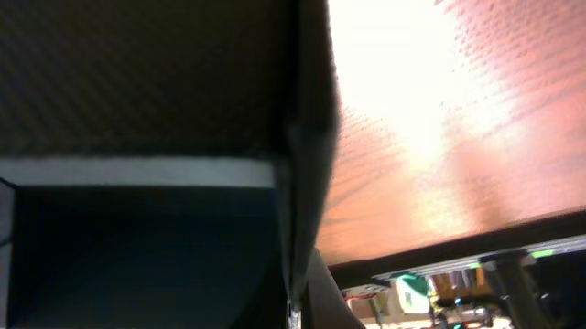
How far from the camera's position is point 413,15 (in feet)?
0.338

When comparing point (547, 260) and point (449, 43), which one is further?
point (547, 260)

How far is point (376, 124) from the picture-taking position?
0.153 metres

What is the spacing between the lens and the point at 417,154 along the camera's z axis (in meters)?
0.179

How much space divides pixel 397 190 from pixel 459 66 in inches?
4.45

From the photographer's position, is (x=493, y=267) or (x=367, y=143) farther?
(x=493, y=267)

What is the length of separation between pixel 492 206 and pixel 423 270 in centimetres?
14.2

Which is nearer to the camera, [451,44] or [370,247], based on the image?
[451,44]

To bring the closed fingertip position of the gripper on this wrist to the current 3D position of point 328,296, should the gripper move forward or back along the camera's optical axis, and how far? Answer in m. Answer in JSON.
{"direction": "back", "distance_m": 0.032}

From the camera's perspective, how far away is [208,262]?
0.177 meters

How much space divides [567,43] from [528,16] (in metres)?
0.026

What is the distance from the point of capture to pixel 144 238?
0.597ft

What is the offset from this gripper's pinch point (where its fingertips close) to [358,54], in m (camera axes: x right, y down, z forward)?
(0.027, -0.078, 0.022)

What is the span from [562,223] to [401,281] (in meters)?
0.183

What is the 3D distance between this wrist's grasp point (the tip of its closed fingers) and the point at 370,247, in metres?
0.267

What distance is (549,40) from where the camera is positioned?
11.3 cm

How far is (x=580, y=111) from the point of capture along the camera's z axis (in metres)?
0.150

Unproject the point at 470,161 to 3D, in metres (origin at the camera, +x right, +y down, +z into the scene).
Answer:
(0.114, -0.001, 0.187)

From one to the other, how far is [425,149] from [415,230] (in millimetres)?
151

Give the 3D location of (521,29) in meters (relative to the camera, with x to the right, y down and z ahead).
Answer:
(0.086, -0.049, 0.109)

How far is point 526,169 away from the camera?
0.198 meters

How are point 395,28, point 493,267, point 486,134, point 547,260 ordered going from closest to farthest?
point 395,28, point 486,134, point 493,267, point 547,260

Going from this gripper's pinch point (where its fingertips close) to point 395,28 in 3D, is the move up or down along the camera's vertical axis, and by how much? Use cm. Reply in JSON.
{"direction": "up", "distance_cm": 8.4}

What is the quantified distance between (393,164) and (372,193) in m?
0.040

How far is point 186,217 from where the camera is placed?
0.187 m

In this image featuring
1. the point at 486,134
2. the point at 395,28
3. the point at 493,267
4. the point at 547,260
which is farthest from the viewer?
the point at 547,260

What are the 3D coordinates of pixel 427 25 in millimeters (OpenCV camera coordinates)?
(49, -50, 106)
